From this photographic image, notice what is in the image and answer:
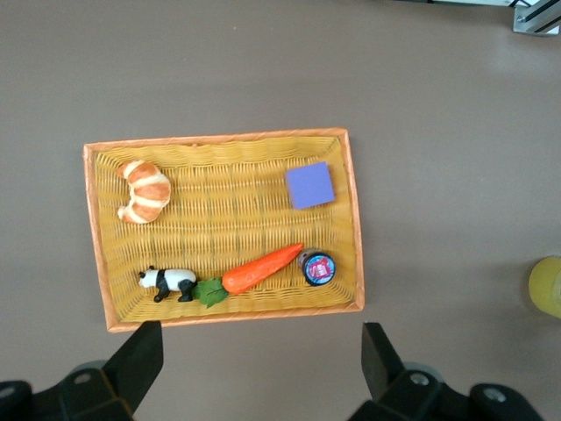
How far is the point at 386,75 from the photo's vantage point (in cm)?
58.0

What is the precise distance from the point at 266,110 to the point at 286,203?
0.528ft

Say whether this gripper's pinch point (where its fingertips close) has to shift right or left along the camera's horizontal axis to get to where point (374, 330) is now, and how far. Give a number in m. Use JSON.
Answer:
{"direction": "right", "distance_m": 0.047}

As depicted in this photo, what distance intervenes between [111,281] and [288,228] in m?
0.288

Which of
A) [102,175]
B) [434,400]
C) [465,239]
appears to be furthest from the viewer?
[465,239]

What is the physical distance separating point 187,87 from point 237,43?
0.111 meters

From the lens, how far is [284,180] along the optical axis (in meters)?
0.569

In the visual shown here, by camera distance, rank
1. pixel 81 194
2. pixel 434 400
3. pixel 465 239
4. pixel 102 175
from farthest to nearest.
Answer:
1. pixel 465 239
2. pixel 81 194
3. pixel 102 175
4. pixel 434 400

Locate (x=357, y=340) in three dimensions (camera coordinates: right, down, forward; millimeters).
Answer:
(130, 222, 594)

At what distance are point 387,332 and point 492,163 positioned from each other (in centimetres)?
35.3

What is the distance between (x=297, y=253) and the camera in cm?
55.8

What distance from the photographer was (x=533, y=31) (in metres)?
0.584

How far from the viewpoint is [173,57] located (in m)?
0.557

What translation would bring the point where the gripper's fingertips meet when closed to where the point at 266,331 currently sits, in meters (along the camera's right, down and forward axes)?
(-0.019, 0.140, 0.419)

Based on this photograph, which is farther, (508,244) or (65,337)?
(508,244)

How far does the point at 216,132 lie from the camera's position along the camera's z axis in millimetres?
566

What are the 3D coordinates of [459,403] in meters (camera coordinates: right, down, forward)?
(0.052, 0.056, 0.100)

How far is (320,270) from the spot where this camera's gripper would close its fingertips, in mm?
337

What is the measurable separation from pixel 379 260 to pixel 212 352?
32.8 cm

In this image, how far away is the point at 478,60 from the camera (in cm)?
58.9

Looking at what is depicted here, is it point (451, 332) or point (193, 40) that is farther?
point (451, 332)

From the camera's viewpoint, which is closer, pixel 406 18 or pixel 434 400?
pixel 434 400

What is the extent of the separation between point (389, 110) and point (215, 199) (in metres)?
0.335

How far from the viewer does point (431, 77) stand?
0.585m

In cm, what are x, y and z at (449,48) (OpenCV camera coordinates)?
(28.8, -28.8, 58.5)

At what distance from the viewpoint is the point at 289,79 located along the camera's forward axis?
570mm

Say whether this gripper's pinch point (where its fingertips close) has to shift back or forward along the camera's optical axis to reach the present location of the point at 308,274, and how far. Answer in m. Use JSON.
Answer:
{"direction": "forward", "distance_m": 0.329}
